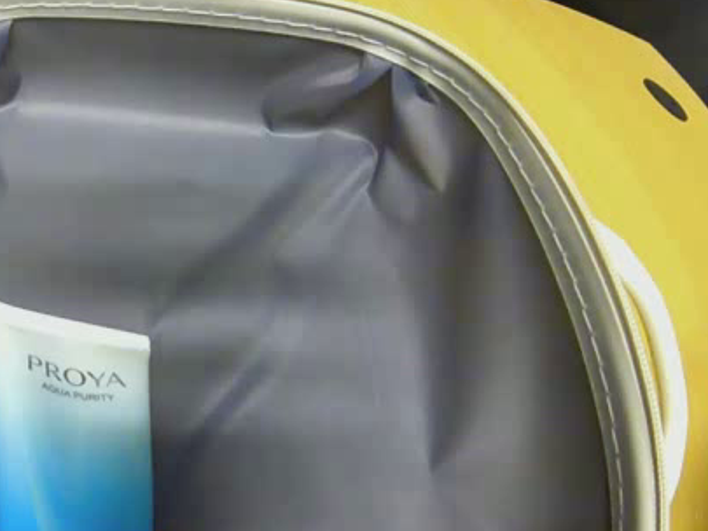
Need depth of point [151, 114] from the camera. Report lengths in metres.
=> 0.192
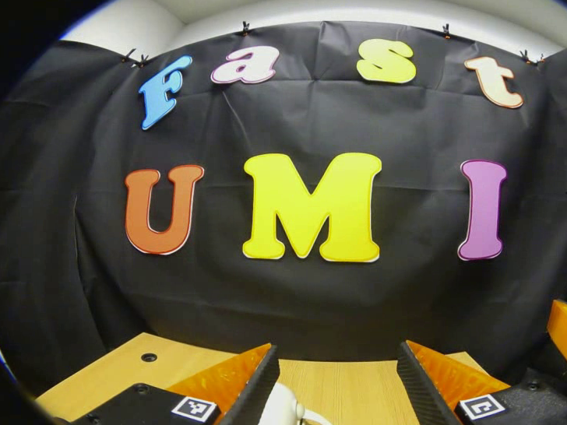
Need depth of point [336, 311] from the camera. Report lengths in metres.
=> 0.562
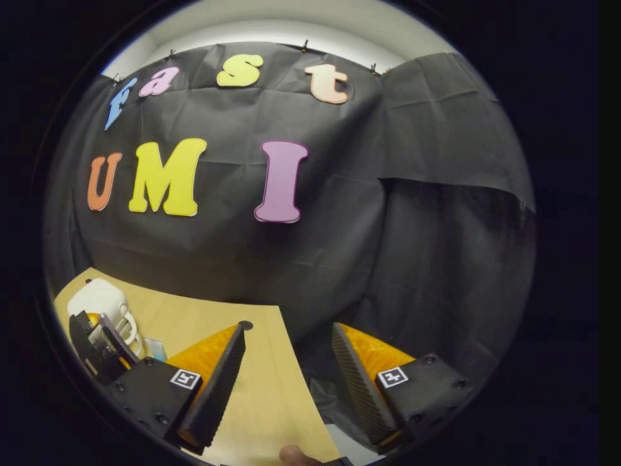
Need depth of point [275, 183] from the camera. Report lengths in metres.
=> 0.727
